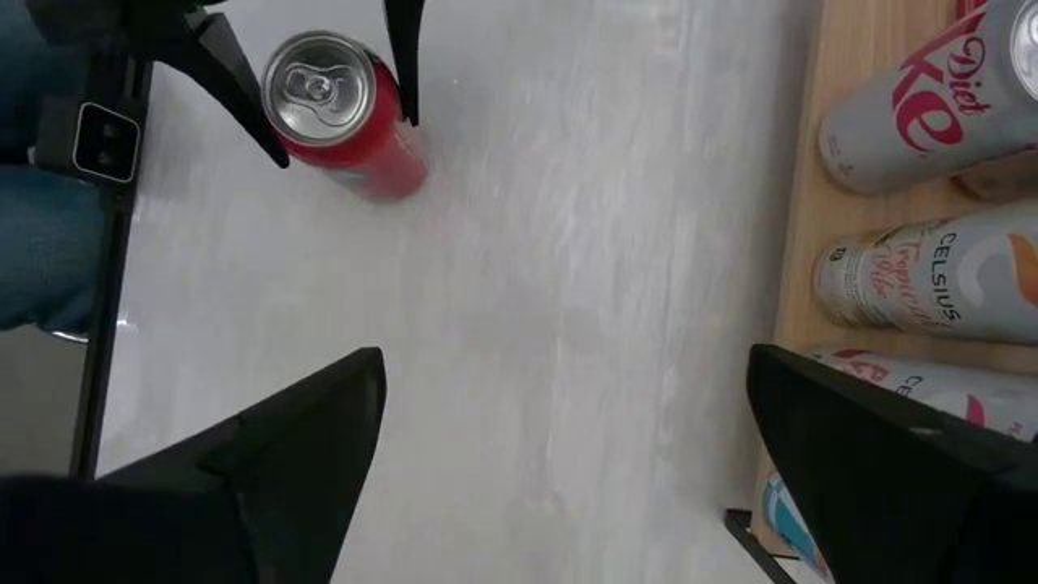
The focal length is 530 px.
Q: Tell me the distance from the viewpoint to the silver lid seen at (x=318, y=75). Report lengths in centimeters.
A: 24.0
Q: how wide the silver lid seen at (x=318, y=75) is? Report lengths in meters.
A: 0.051
